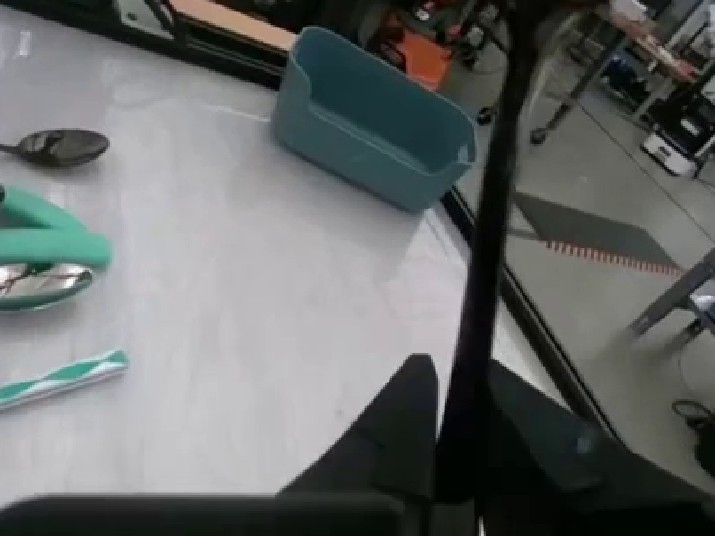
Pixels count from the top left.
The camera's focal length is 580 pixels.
> Find the depth of the point at x=48, y=416. I need it in metres. Round it. Leave out the unit.
0.27
> Which of the point at x=22, y=55 and the point at x=685, y=213 is at the greater distance from the camera?
point at x=685, y=213
> How far from the camera would you say the point at x=565, y=199 is in metres? Round it. Leave out the unit.
3.43
> What's the distance from my viewpoint to the point at x=109, y=146 in metres? Round it. Leave out the unit.
0.41
> From the camera, how far is the point at x=494, y=414 in metres? Round it. Leave out the unit.
0.08
> what depth is the point at x=252, y=121 at
I need it in metres. Round it. Leave out the unit.
0.55
> How long would a straight line from the point at x=48, y=416 to the point at x=22, y=55 be in metres? Round it. Leave out the unit.
0.32
